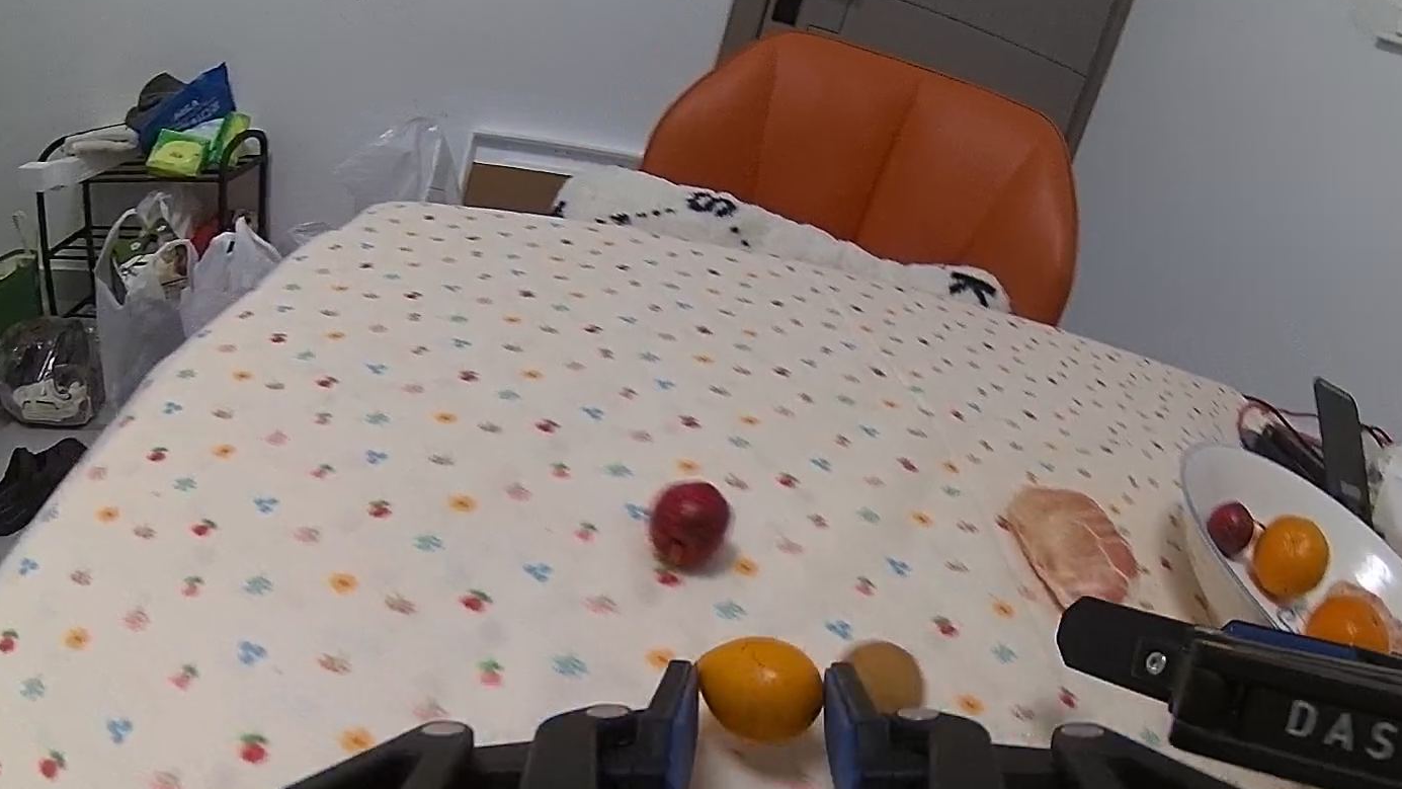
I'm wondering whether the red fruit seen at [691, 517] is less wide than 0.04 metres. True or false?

True.

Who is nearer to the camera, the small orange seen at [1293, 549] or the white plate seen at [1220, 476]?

The small orange.

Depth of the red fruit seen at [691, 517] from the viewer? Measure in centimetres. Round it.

21 centimetres.

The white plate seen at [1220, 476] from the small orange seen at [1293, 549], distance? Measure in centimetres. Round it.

6 centimetres.

